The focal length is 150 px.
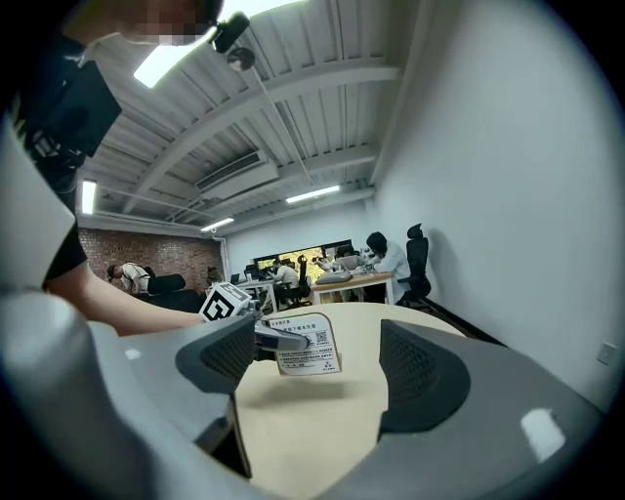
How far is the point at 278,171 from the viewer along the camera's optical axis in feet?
8.74

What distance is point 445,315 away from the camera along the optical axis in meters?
1.32

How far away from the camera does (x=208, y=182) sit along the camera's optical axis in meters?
2.06

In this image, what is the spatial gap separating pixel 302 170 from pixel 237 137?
125.6 centimetres

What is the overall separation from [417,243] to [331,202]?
8.222 feet

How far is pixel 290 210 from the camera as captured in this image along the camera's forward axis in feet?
12.78

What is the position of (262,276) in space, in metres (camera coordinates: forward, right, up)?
(2.785, -1.049, -0.560)

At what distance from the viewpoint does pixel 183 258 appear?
342.7cm

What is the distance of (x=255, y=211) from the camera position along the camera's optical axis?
4353 millimetres

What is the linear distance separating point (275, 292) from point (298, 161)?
2524 mm

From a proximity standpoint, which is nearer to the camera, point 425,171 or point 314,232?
point 425,171

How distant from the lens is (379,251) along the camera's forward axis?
5.210 feet

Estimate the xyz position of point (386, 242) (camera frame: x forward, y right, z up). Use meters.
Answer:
(1.565, 0.793, 0.065)

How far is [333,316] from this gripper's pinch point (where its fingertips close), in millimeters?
621

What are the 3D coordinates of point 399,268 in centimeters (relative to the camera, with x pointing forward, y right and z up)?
(144.1, 89.6, -20.9)

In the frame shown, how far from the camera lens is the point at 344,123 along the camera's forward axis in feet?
5.90

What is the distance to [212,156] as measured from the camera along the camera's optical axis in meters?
1.86

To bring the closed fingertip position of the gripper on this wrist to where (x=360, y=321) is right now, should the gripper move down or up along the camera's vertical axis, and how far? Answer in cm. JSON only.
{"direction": "down", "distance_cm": 24.7}

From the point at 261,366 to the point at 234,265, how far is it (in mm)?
5176

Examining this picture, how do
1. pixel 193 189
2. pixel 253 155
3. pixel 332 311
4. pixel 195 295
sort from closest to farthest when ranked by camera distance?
pixel 332 311 < pixel 195 295 < pixel 253 155 < pixel 193 189

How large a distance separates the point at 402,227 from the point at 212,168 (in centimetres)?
348.7

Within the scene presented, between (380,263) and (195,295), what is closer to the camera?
(195,295)

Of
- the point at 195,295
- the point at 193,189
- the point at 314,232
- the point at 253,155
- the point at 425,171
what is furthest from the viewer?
the point at 314,232

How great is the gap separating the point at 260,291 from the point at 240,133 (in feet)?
13.35

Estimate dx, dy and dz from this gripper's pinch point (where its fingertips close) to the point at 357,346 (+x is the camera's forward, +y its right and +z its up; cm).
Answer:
(29.7, 13.9, -25.3)

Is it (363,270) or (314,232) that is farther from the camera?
(314,232)

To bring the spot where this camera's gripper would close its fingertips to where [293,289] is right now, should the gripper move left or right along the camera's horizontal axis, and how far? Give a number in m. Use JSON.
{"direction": "left", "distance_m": 0.393}
